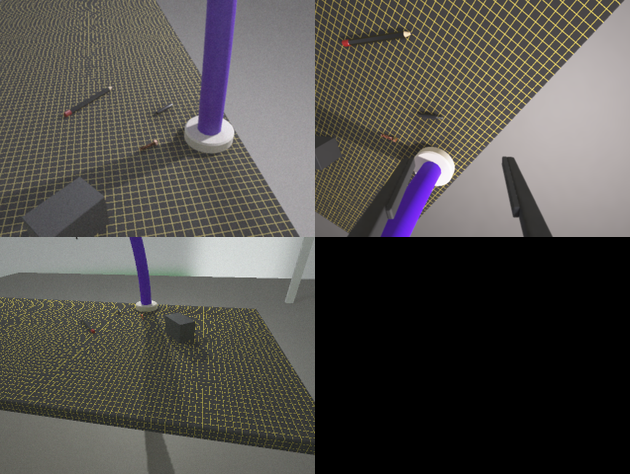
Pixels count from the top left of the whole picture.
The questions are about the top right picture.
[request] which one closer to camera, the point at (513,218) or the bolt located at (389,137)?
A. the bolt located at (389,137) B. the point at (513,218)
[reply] A
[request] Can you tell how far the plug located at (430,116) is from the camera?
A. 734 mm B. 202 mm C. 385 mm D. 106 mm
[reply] C
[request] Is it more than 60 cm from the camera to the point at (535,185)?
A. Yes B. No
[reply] A
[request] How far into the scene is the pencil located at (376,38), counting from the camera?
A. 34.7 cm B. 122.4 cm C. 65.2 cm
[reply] A
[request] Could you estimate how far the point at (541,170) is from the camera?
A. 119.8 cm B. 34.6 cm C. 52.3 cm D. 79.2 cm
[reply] A
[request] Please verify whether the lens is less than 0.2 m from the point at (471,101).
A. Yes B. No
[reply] B
